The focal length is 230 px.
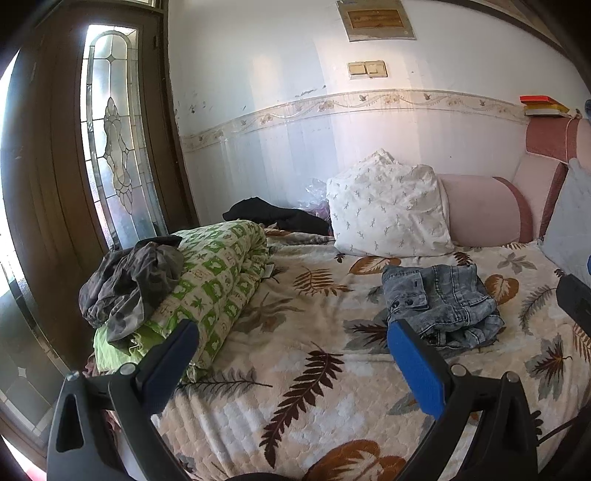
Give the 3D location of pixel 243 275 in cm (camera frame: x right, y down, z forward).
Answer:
(-11.7, 5.0, 53.8)

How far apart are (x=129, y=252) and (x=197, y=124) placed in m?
1.035

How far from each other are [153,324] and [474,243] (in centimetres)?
89.1

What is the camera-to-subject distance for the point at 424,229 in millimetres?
568

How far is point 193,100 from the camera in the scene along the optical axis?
0.997m

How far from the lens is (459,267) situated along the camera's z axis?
0.380m

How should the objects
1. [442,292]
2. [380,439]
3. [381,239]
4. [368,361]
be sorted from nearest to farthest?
[380,439], [368,361], [442,292], [381,239]

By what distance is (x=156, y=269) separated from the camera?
303 mm

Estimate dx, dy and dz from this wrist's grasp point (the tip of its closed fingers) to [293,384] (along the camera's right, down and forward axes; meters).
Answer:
(0.003, 0.158, 0.168)

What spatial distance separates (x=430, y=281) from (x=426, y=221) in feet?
0.910

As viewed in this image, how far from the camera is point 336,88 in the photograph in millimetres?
791

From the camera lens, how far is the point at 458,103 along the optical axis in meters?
0.621

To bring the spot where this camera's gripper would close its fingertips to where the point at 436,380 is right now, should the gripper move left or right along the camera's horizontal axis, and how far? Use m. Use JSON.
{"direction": "right", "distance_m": 0.052}

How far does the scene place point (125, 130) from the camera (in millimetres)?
731

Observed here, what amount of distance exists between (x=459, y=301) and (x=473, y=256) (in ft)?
1.153

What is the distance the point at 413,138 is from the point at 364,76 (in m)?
0.351

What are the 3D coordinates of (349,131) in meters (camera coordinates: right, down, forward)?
(0.254, -0.535, 0.863)

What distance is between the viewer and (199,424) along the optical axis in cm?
24.5

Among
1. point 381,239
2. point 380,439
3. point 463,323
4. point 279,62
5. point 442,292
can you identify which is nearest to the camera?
point 380,439

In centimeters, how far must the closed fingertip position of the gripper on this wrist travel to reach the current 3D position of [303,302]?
36.7

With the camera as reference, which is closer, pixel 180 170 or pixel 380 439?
pixel 380 439

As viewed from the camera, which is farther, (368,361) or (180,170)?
(180,170)

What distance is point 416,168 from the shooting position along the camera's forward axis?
2.067 feet

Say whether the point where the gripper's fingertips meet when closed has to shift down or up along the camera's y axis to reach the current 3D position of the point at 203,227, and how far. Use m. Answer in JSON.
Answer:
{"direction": "up", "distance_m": 0.109}

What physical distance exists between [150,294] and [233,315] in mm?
190

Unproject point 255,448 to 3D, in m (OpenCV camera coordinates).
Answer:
(-0.047, 0.253, 0.214)

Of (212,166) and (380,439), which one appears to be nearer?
(380,439)
